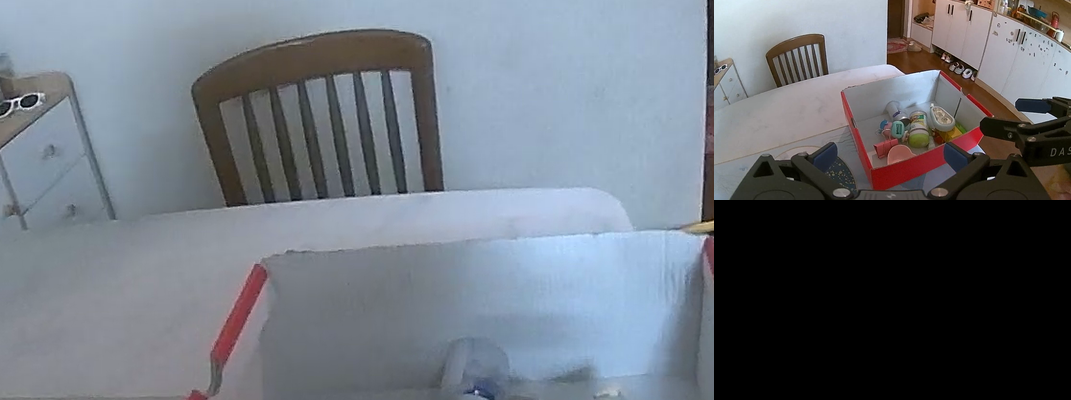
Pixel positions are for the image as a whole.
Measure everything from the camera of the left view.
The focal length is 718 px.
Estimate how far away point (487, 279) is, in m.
0.428
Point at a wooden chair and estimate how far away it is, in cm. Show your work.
Pixel: (317, 118)
Opposite edges: (200, 125), (437, 108)
Size in pixels = √((437 - 200)² + (125 - 108)²) = 238 px
Actual size ≈ 43.6 cm
Depth = focal length · actual size / size in pixels = 718 · 43.6 / 238 = 131.5 cm
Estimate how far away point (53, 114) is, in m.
1.214
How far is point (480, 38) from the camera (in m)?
1.256
